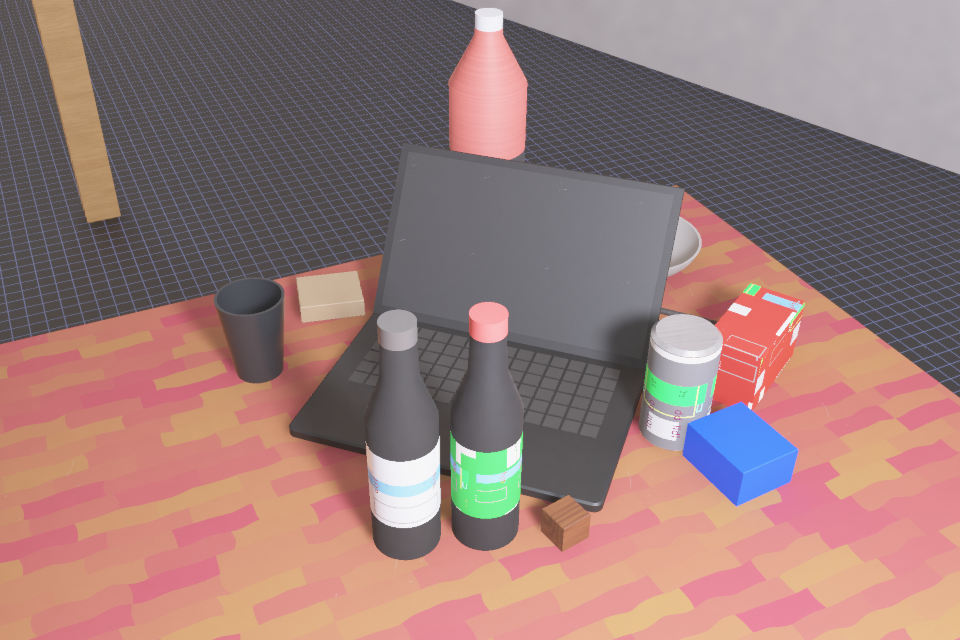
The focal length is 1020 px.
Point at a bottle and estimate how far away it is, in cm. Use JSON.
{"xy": [402, 446], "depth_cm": 80.1}
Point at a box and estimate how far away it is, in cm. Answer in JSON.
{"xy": [739, 453], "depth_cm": 92.8}
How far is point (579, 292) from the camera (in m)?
1.093
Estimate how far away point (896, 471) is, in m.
0.972
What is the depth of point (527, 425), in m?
1.003
